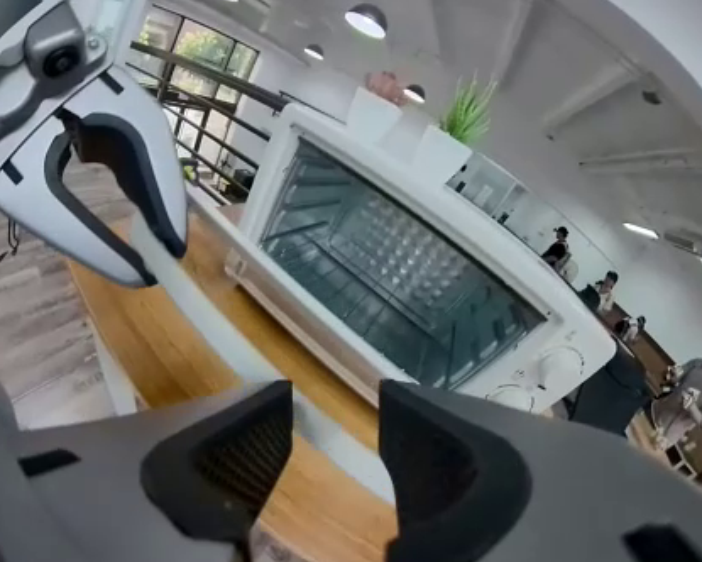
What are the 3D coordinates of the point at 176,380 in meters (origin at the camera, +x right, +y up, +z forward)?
(-0.183, -0.109, 0.232)

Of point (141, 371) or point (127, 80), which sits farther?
point (141, 371)

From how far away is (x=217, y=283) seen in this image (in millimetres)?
359

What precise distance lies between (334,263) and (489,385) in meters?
0.360

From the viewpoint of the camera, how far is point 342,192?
0.450m

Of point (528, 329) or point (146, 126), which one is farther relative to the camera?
point (528, 329)

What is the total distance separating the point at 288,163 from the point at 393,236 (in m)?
0.274

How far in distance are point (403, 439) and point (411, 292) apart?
445mm

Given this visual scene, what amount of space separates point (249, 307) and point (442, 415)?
0.340m

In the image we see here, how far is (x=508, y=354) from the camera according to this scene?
9.33 inches

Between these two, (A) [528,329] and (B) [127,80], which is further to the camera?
(A) [528,329]

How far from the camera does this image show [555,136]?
3.793 meters

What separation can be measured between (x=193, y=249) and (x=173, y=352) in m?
0.196

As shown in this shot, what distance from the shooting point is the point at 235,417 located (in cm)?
6.4

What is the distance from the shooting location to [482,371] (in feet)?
0.846

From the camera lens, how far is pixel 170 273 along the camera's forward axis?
125mm

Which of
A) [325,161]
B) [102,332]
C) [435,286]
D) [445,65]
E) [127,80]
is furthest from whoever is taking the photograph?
[445,65]

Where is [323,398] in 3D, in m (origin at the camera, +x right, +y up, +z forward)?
(-0.034, -0.153, 0.318)

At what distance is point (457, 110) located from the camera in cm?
21.8

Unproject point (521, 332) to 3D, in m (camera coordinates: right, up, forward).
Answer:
(0.174, -0.055, 0.235)

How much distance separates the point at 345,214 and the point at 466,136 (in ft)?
1.023

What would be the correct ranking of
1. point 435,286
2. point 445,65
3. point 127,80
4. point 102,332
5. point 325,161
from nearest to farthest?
1. point 127,80
2. point 102,332
3. point 325,161
4. point 435,286
5. point 445,65

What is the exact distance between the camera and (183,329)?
0.277 meters
